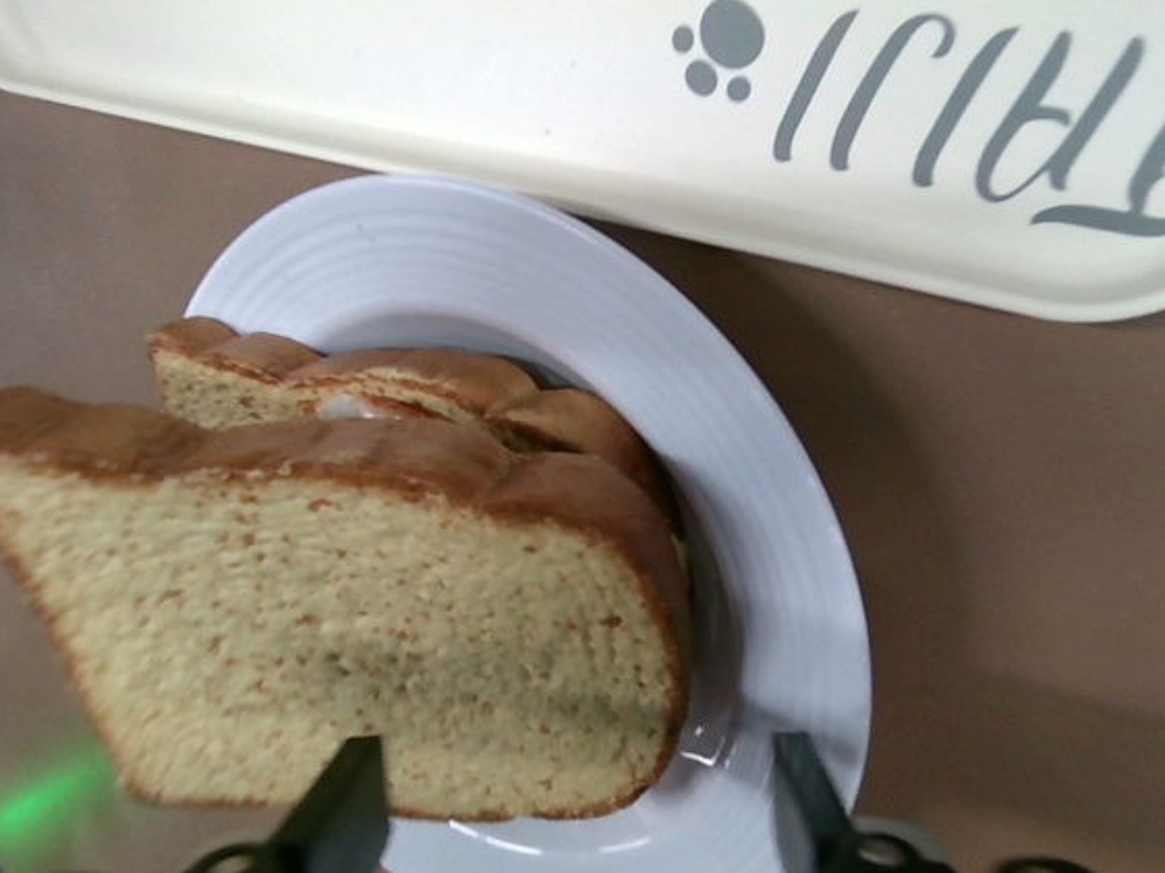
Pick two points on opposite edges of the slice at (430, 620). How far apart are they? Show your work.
True size ≈ 13.1 cm
Edge pixels: (28, 590), (686, 640)
Size in the image = √((686 - 28)² + (640 - 590)²) = 660 px
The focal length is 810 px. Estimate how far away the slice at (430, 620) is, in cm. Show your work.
Distance from the camera = focal length · true size / size in the image = 810 · 13.1 / 660 = 16.1 cm
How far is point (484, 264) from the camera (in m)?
0.17
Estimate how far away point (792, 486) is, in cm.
15.4
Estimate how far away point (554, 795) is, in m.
0.17
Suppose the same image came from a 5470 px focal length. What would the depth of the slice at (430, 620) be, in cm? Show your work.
Distance from the camera = focal length · true size / size in the image = 5470 · 13.1 / 660 = 108.6 cm
